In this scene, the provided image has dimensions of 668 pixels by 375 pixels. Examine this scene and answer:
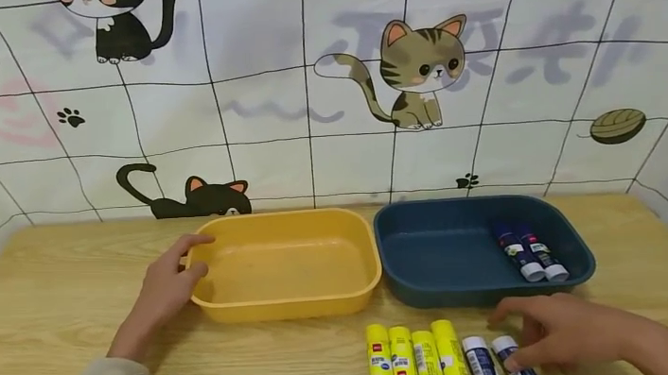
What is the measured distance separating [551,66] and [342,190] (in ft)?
1.089

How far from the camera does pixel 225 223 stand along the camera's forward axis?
2.120ft

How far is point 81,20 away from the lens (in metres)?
0.479

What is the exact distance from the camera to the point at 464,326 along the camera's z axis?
1.841 ft

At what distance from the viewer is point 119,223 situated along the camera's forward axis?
705mm

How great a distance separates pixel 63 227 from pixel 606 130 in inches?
32.64

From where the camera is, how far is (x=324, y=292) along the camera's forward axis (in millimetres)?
596

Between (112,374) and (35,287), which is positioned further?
(35,287)

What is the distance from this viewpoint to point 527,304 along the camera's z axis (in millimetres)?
500

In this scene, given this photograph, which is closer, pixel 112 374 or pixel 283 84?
pixel 112 374

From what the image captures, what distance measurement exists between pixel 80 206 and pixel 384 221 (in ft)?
1.558

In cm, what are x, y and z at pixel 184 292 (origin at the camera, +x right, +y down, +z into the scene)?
(-17.4, 13.5, 50.7)

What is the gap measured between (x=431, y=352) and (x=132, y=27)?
1.733 feet

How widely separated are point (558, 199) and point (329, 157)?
1.252ft

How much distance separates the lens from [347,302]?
537 mm

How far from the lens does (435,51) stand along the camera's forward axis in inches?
22.47

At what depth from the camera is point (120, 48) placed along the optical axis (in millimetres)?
509

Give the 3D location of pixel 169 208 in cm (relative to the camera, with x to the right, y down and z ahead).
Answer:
(-26.6, 3.8, 70.2)

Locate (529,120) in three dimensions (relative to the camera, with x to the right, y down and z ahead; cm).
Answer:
(26.5, -10.3, 65.5)

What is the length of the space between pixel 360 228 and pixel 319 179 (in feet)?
0.364
